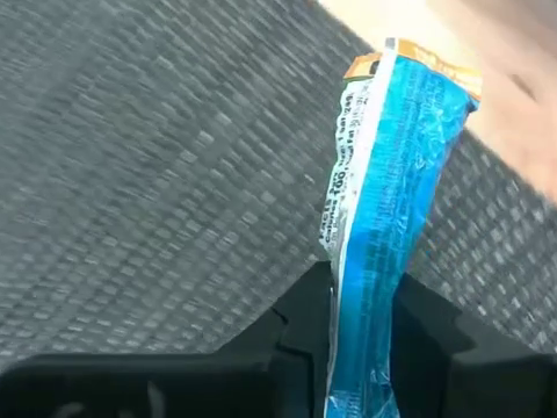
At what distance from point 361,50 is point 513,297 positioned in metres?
0.11

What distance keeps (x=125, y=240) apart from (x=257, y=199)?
0.187 feet

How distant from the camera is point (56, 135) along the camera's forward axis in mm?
172

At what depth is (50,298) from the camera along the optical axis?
0.542ft

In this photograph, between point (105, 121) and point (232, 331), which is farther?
point (105, 121)

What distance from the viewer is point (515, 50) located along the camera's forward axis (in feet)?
0.44

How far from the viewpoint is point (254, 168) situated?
152mm

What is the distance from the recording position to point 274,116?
152mm

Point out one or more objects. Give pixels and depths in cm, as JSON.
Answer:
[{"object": "bright blue bar", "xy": [390, 209], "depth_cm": 8.8}]

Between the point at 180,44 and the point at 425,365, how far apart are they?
0.15 metres

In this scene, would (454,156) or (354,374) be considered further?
(454,156)

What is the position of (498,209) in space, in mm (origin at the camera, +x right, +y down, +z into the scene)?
(81, 0, 131)

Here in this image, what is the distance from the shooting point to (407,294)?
0.266 feet

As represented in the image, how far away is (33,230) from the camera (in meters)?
0.17

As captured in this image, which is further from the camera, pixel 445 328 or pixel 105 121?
pixel 105 121

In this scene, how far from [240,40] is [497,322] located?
0.15m

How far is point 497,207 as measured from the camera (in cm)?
13.1

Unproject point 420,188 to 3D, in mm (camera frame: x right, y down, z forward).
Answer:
(35, -5, 89)
